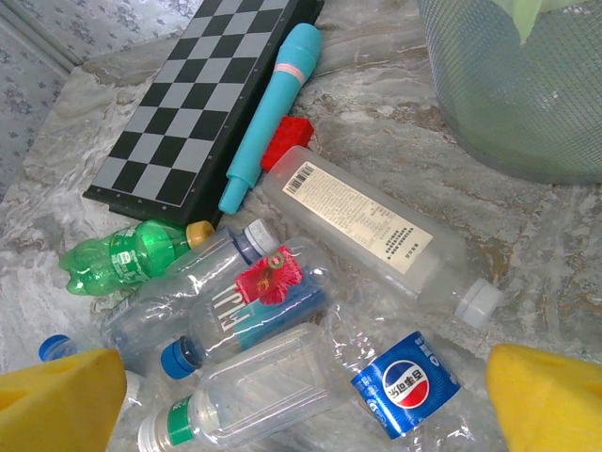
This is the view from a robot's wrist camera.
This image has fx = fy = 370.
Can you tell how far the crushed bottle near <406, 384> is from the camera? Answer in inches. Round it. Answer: Looks like 8 in.
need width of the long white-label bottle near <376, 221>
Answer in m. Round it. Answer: I'd estimate 0.05 m.
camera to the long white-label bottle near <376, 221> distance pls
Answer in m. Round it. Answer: The long white-label bottle near <376, 221> sits about 0.26 m away.
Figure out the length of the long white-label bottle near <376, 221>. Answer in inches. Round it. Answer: I make the long white-label bottle near <376, 221> about 8 in.
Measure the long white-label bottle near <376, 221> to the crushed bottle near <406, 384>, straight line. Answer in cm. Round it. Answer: Close to 11 cm.
